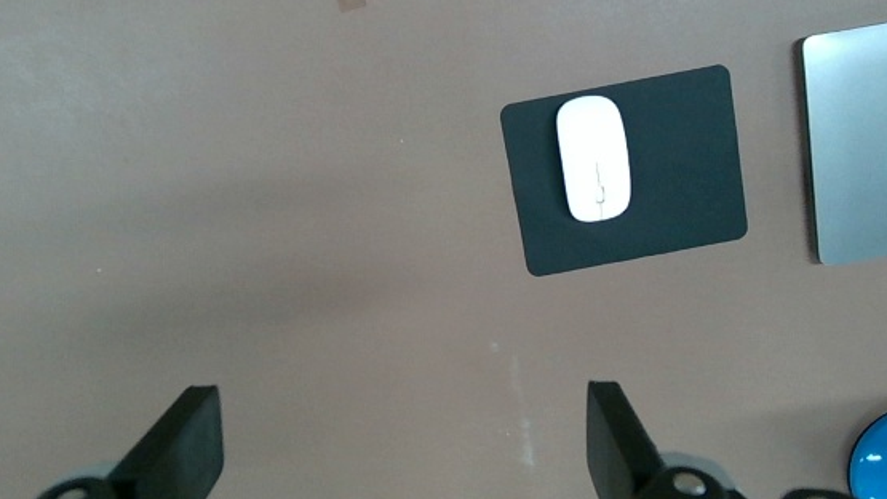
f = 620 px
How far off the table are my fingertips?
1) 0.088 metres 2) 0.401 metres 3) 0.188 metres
2)
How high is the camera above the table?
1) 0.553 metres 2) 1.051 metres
1)
